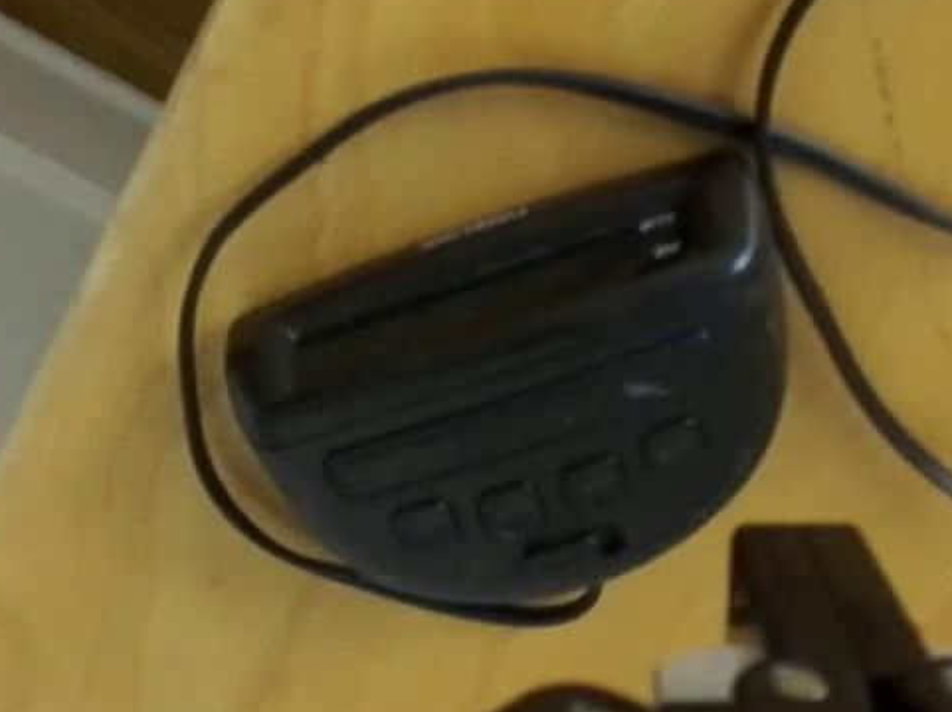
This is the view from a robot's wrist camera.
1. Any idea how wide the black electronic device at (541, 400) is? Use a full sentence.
Width-wise, the black electronic device at (541, 400) comes in at 92 millimeters.
